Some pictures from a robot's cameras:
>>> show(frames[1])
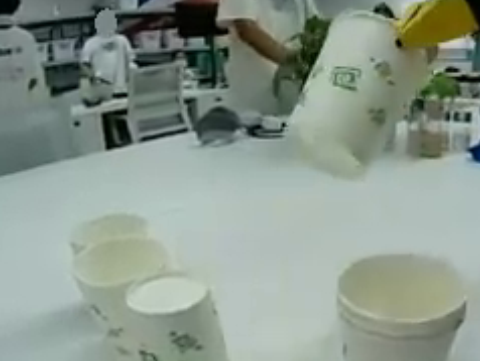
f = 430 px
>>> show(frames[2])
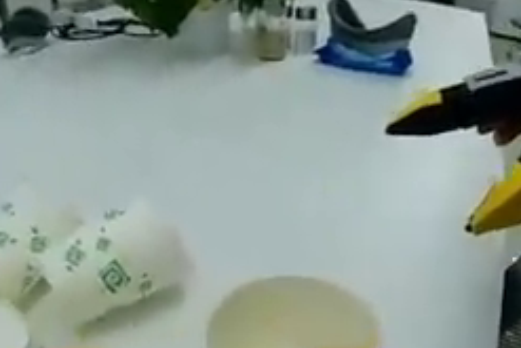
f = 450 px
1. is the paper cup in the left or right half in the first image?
Right
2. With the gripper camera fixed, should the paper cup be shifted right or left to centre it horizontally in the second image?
Right
